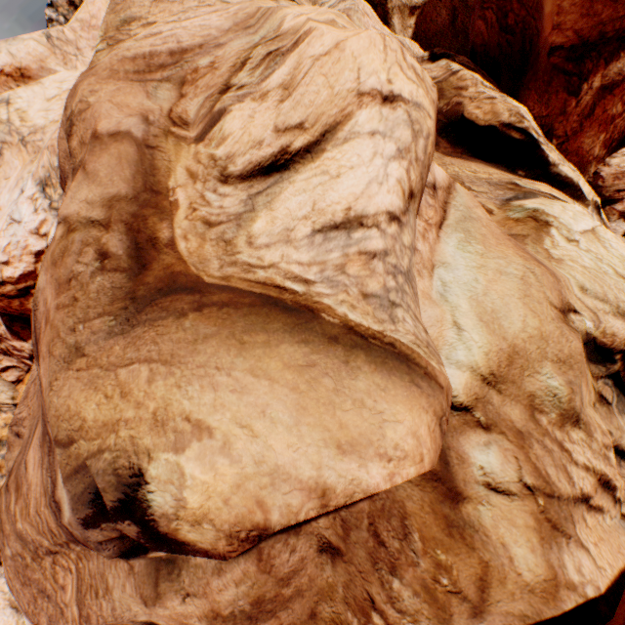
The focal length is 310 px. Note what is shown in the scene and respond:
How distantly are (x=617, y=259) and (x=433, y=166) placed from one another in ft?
14.3

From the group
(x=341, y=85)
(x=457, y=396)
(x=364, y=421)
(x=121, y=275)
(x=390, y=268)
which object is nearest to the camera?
(x=364, y=421)

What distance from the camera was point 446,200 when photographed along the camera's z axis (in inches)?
238

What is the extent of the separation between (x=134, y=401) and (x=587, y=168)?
53.8 ft

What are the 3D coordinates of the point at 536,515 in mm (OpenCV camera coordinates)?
(3351, 3029, 4672)

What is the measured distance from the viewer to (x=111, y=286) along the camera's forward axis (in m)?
5.38

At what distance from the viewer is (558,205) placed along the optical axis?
7.11 meters

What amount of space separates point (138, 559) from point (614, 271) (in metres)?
11.0

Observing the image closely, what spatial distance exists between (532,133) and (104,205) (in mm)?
11778

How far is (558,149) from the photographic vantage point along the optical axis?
37.9 feet

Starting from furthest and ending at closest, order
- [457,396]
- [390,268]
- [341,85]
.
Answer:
[457,396]
[341,85]
[390,268]

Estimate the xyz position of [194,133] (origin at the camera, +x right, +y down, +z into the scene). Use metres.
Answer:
(-2.40, -3.66, 6.38)

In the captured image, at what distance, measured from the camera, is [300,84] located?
488 centimetres

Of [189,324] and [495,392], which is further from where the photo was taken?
[495,392]

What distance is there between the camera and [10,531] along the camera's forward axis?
6.96 metres

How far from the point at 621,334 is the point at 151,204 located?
29.7 feet

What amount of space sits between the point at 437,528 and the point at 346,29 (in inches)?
304

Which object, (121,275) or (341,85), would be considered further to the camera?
(121,275)

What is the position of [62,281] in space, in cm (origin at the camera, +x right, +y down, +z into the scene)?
(-472, -58, 589)

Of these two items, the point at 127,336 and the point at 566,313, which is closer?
the point at 127,336

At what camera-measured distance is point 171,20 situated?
8188 millimetres

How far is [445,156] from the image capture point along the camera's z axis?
980 cm

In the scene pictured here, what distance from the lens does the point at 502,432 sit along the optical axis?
4.97m
